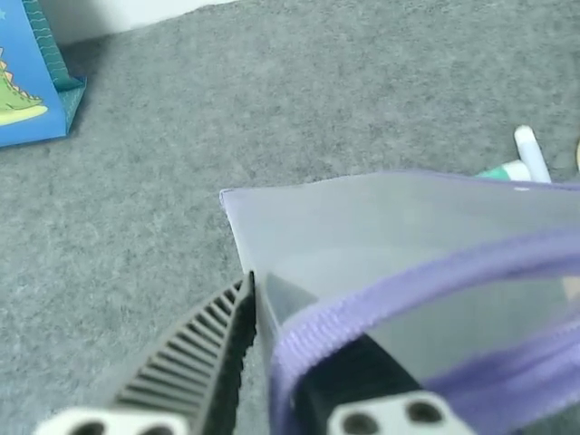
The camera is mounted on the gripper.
Prompt: Say how far point x=394, y=37 is from point x=67, y=212.
A: 0.04 m
B: 0.17 m
C: 0.09 m
D: 0.32 m
Response: D

Prompt: which is deeper point x=329, y=87 or point x=60, y=43
A: point x=60, y=43
B: point x=329, y=87
Response: A

Prompt: Would you say point x=374, y=352 or point x=285, y=73 is farther from the camera?
A: point x=374, y=352
B: point x=285, y=73
Response: B

